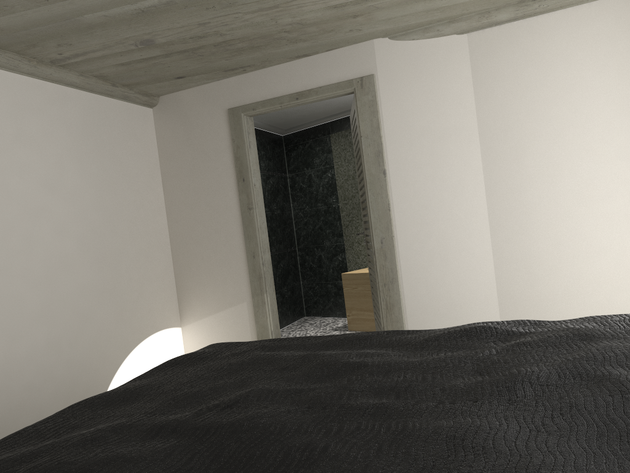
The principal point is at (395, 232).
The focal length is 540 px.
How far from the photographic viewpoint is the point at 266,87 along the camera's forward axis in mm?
4754

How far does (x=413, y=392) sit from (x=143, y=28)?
315 cm

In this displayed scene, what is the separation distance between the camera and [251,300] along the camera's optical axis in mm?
4978

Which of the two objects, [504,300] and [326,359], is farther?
[504,300]

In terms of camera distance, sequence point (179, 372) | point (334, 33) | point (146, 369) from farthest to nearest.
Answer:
point (146, 369) → point (334, 33) → point (179, 372)

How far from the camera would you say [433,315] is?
4.34 metres

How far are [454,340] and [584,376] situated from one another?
2.38ft

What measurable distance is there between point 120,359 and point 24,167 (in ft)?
5.61

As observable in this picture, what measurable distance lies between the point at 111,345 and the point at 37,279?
872mm

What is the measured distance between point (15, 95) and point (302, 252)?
4.74 metres

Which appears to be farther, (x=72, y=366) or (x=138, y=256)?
(x=138, y=256)

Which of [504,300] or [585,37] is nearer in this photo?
[585,37]

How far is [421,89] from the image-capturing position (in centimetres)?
426

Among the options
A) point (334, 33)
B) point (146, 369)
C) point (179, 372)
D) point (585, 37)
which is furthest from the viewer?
point (146, 369)

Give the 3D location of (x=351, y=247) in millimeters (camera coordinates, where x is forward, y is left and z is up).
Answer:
(7523, 616, -207)

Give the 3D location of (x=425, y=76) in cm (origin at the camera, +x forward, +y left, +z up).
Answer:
(425, -24, 123)

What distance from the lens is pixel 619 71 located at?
3.76 m

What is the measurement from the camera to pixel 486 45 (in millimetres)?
4107

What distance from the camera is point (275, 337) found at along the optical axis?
4944 mm

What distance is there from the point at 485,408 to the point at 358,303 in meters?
5.22

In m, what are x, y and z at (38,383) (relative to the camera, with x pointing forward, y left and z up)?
(3.75, 2.49, -1.05)

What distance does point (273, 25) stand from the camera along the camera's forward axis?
3.79m

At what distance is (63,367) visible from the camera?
396 cm
